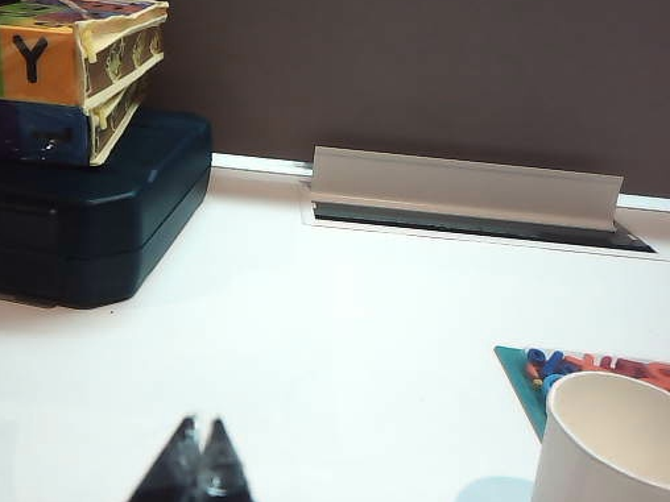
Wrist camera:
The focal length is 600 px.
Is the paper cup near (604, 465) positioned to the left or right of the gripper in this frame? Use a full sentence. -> Measured against the claw, the paper cup near (604, 465) lies right.
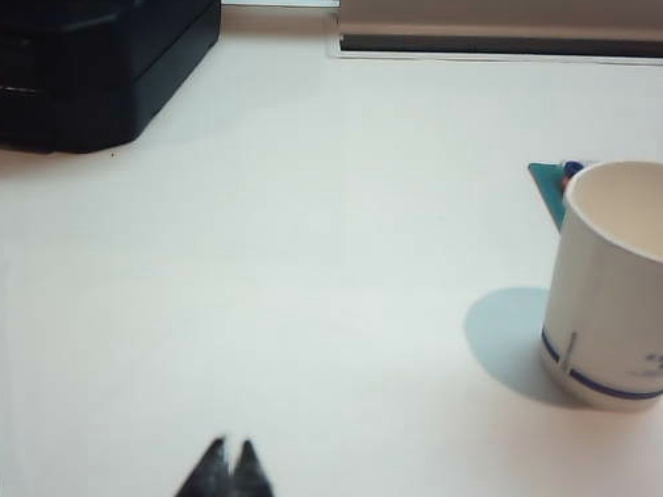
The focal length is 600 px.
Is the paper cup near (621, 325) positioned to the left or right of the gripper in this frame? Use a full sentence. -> Measured against the claw, the paper cup near (621, 325) lies right.
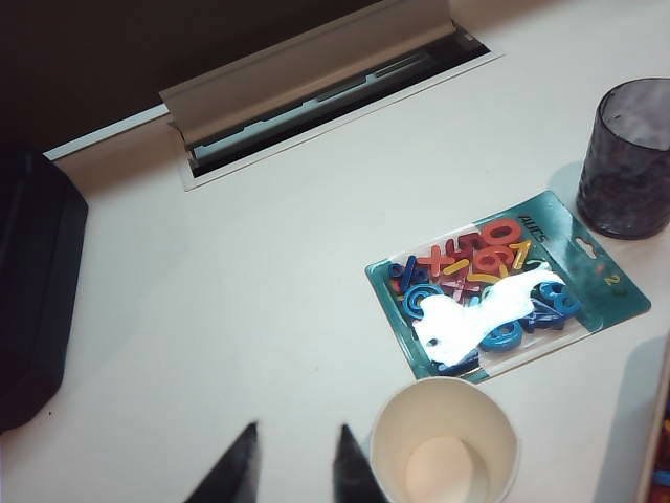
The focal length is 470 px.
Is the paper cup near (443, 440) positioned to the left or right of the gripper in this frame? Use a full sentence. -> Measured against the claw, the paper cup near (443, 440) lies right.
